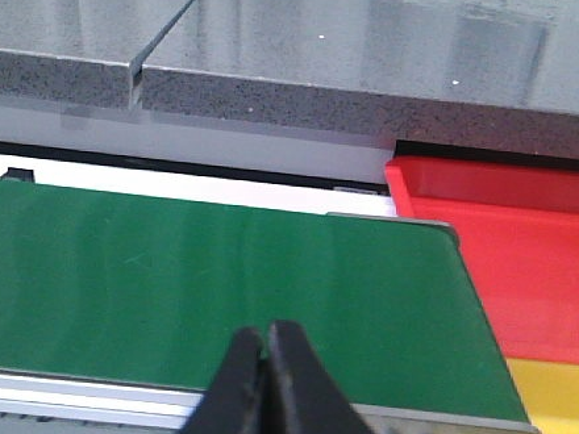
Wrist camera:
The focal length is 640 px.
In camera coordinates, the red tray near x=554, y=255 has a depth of 0.493 m.
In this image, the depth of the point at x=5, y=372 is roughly 0.242 m.
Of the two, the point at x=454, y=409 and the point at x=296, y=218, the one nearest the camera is the point at x=454, y=409.
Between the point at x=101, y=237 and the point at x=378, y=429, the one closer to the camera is the point at x=378, y=429.
